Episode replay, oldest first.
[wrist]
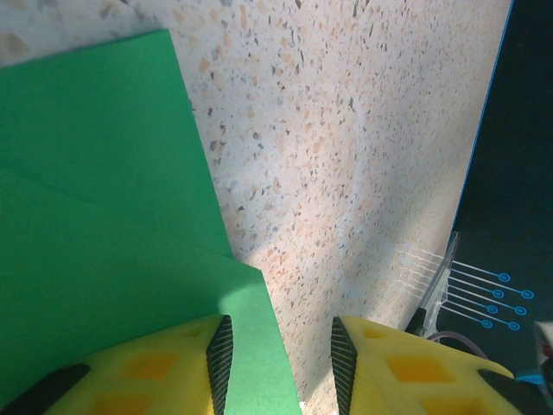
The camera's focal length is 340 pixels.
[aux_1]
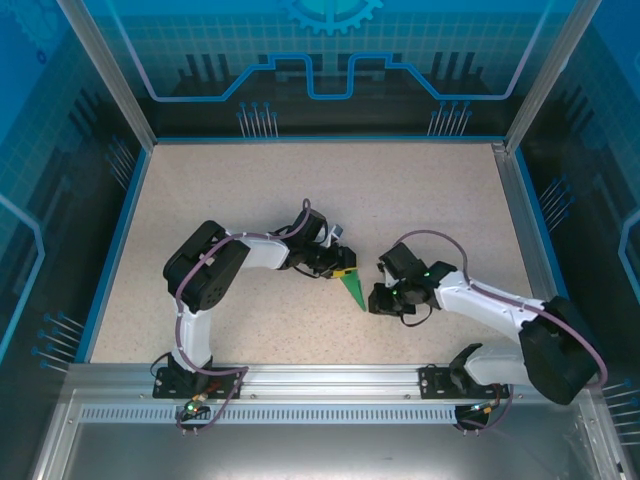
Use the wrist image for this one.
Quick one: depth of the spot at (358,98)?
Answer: The camera is 5 in from the spot at (358,98).
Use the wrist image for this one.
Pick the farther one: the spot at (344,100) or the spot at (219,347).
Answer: The spot at (344,100) is the more distant one.
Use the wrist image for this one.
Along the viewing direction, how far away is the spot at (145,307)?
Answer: Maybe 3 in.
